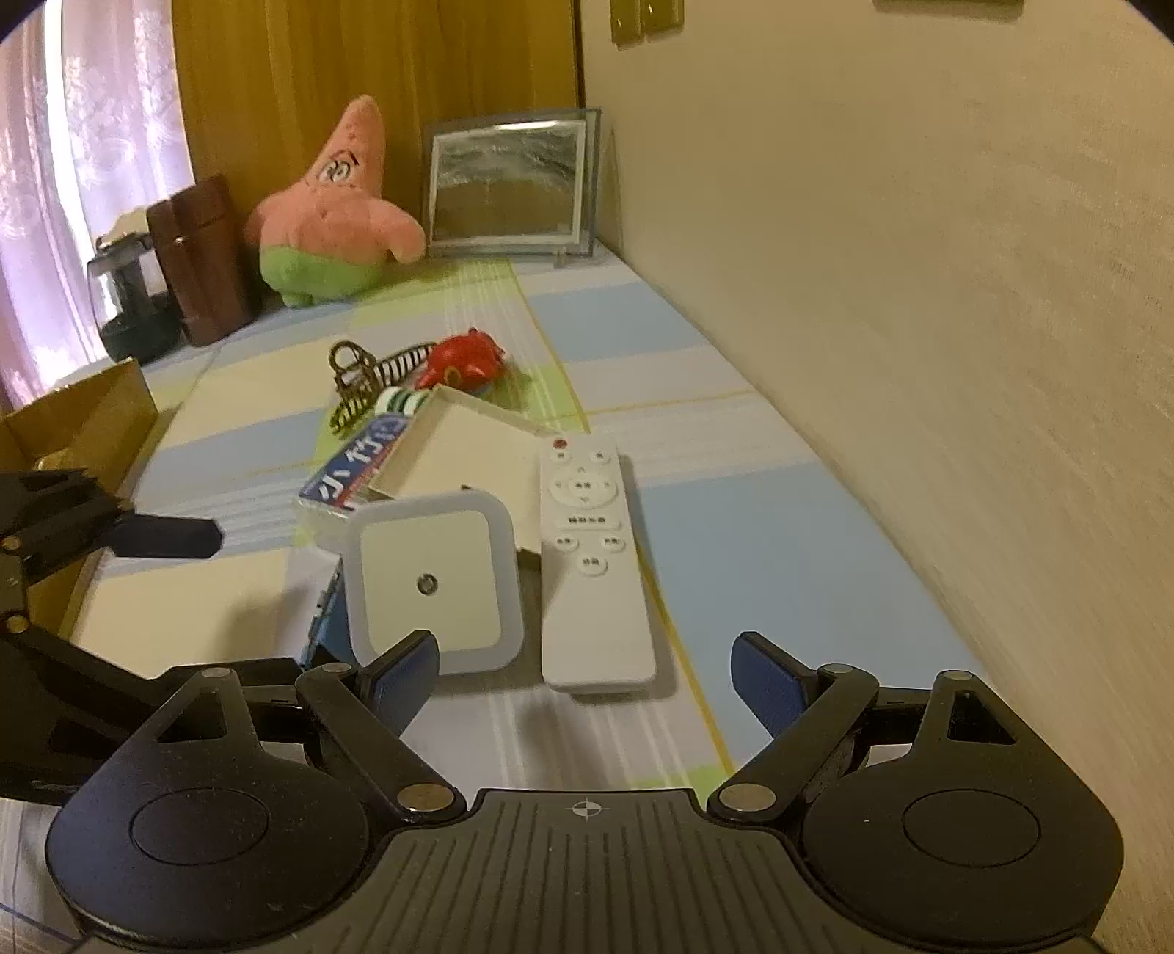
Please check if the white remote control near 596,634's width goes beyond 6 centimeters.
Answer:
no
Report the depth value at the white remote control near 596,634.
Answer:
Around 19.8 centimeters.
